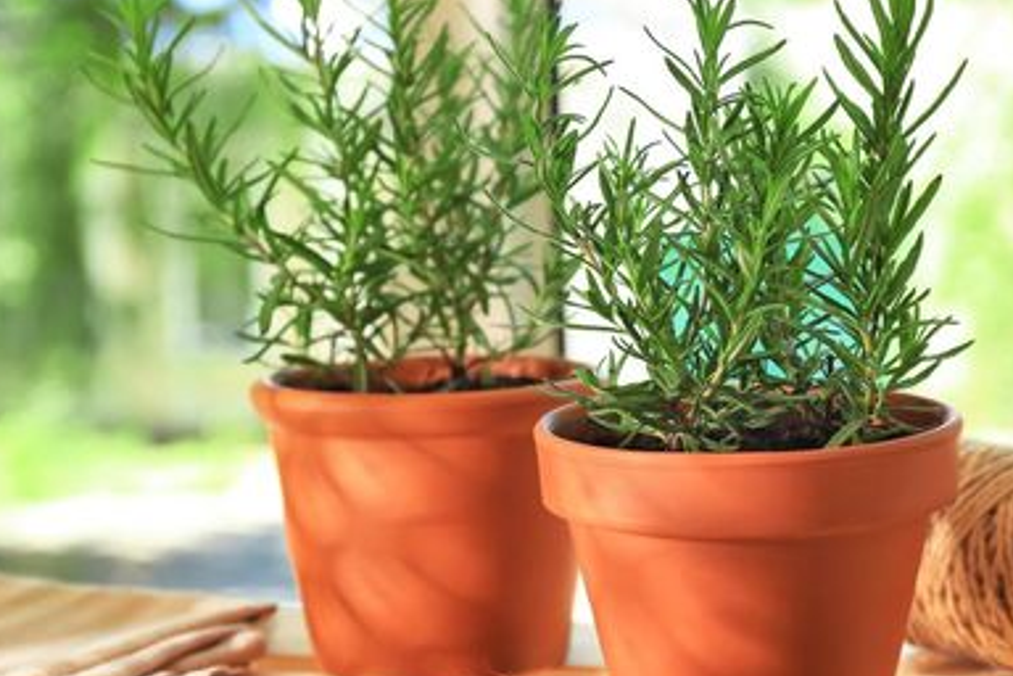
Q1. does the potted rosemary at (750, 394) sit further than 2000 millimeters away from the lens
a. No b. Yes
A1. a

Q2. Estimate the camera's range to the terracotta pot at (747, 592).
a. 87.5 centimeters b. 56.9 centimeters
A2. a

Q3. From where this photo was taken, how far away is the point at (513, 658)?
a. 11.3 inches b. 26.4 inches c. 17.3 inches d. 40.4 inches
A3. d

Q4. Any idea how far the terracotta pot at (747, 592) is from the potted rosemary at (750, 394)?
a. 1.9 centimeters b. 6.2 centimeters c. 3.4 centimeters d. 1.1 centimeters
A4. b

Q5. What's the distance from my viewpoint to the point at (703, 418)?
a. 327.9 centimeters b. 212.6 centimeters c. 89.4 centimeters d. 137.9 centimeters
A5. c

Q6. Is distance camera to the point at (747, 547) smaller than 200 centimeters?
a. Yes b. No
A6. a

